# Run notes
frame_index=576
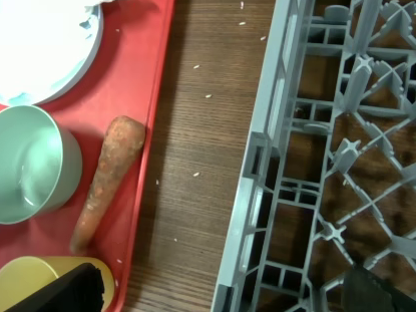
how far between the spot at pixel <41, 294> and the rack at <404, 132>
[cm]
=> Best guess: 28.2 cm.
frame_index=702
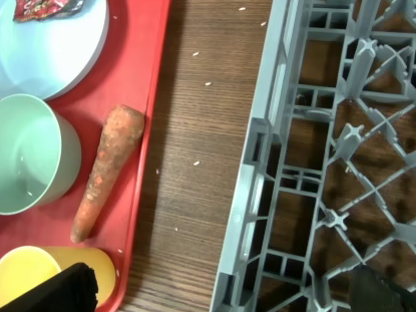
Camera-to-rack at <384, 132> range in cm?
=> Around 25.8 cm.
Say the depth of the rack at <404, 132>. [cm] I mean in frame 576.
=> The depth is 26.4 cm.
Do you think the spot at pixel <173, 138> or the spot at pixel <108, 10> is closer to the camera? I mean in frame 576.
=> Going with the spot at pixel <173, 138>.
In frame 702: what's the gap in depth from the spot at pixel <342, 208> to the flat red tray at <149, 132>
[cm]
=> It's 6.1 cm deeper.
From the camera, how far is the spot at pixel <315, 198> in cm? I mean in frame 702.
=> Its depth is about 26.9 cm.
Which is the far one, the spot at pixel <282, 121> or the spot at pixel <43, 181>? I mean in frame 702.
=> The spot at pixel <43, 181> lies farther out.
